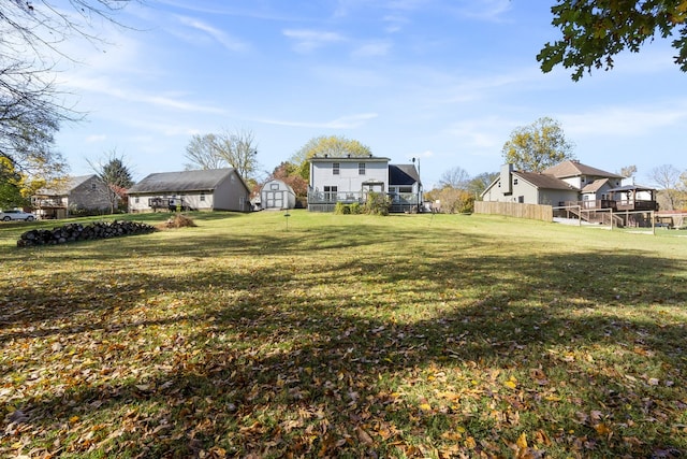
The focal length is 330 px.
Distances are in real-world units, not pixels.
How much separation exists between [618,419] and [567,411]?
1.22 ft

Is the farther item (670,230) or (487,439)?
(670,230)

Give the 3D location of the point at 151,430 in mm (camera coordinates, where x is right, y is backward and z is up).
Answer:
(-1654, -2881, -1733)

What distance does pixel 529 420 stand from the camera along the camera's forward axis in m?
2.92

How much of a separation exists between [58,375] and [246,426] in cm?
251

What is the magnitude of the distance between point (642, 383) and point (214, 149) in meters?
57.8

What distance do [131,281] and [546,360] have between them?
831 centimetres

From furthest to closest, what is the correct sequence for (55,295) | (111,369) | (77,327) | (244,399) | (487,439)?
(55,295), (77,327), (111,369), (244,399), (487,439)

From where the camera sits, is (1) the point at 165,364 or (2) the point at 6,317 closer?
(1) the point at 165,364

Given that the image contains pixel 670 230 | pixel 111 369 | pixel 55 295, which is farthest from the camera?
pixel 670 230

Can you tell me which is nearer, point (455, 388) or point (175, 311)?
point (455, 388)

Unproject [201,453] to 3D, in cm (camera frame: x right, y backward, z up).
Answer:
(-112, -262, -175)

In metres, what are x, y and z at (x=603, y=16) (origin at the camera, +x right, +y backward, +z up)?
(2.56, -3.28, 2.09)

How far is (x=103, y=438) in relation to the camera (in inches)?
110

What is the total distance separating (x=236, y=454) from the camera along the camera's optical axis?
8.55ft

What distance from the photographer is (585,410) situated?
3031 millimetres

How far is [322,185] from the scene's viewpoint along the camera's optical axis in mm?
38094

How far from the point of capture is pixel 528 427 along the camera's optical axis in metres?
2.84

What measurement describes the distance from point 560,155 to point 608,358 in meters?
58.7

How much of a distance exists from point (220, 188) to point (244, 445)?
4234cm

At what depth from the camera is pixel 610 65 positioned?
3783 mm

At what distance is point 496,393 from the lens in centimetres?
331

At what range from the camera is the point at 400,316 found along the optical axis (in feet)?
17.9
